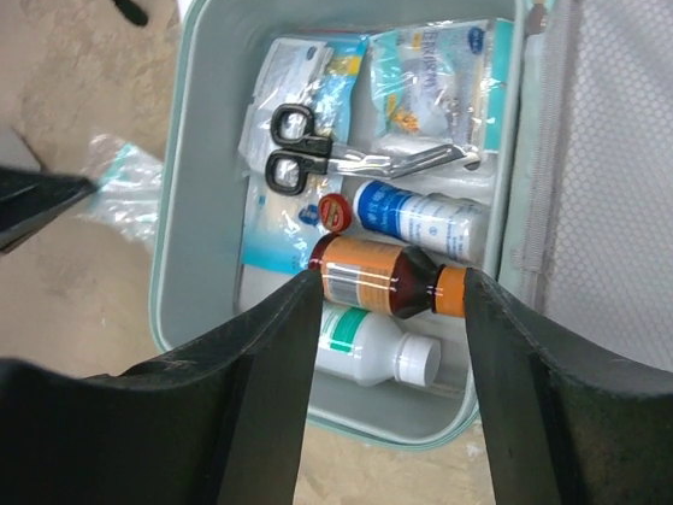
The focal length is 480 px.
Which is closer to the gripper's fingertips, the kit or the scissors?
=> the kit
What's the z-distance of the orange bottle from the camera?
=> about 27.5 centimetres
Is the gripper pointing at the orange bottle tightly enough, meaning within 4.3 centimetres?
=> no
